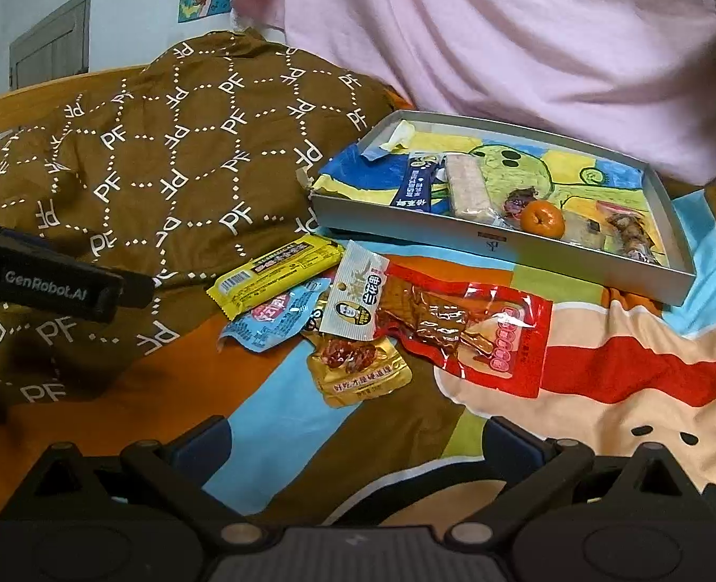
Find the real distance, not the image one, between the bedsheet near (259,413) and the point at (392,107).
448 millimeters

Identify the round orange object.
It is a small orange fruit, like a mandarin.

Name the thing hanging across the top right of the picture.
A pink cloth.

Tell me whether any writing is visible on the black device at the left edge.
Yes, there is.

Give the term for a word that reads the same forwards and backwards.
A palindrome.

